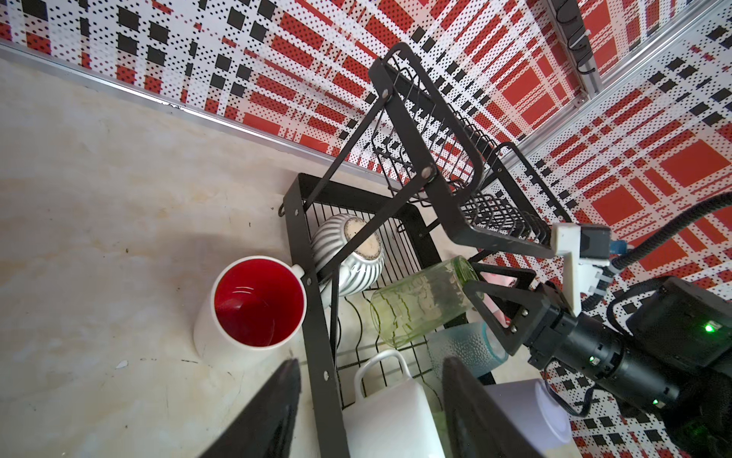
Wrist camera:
The distance between the camera and the point at <646, 184> comes out to 58cm.
The point at <277, 36> sits 39cm from the camera.
The straight-line distance between the point at <148, 125> and the point at <316, 253> is 28cm.
In the real scene, the point at <236, 393> and the point at <185, 144> are separated by 31cm, point to point.
From the viewpoint of this photo, the point at <368, 341> is 36cm away.
